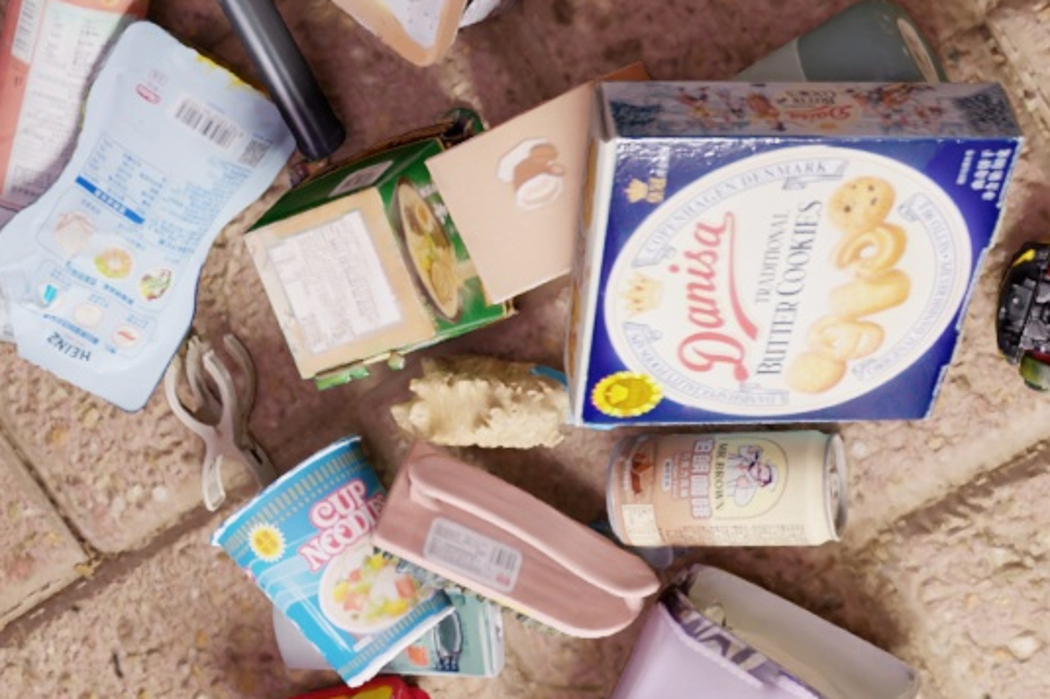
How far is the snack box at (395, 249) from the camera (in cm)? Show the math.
Opposite edges: (246, 234), (479, 130)
Physical span across the line of sight ≈ 12.9 cm
Apparent span = √((479 - 246)² + (234 - 130)²) = 255 px
Focal length ≈ 1800 px
Depth = focal length × physical span / apparent span = 1800 × 12.9 / 255 = 91.1 cm
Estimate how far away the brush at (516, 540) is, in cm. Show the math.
Opposite edges: (390, 487), (640, 613)
Physical span across the line of sight ≈ 14.4 cm
Apparent span = √((640 - 390)² + (613 - 487)²) = 280 px
Depth = focal length × physical span / apparent span = 1800 × 14.4 / 280 = 92.6 cm
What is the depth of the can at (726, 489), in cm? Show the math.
Opposite edges: (605, 488), (847, 488)
Physical span across the line of sight ≈ 12.4 cm
Apparent span = 847 - 605 = 242 px
Depth = focal length × physical span / apparent span = 1800 × 12.4 / 242 = 92.2 cm
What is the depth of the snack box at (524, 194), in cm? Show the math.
Opposite edges: (432, 180), (598, 104)
Physical span across the line of sight ≈ 8.9 cm
Apparent span = √((598 - 432)² + (180 - 104)²) = 183 px
Depth = focal length × physical span / apparent span = 1800 × 8.9 / 183 = 87.5 cm
